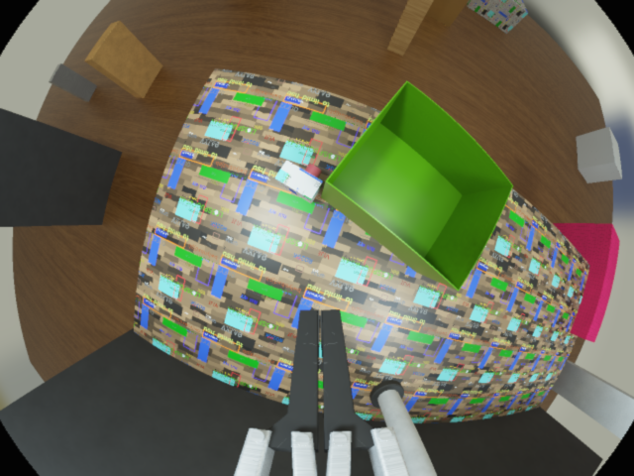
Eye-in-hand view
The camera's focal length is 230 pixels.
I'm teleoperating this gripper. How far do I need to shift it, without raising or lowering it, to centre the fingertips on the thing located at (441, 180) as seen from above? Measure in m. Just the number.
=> 0.21
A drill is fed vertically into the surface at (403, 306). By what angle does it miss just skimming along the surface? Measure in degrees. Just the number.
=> 90
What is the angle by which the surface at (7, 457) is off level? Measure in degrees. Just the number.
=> 90
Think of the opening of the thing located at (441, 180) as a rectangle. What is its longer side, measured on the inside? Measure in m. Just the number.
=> 0.25
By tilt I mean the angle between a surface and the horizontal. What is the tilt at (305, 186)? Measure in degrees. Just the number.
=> 0
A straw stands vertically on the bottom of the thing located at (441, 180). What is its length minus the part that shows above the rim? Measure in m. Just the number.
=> 0.17
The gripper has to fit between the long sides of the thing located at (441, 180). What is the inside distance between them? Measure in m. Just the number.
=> 0.21
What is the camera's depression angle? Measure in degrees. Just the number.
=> 87
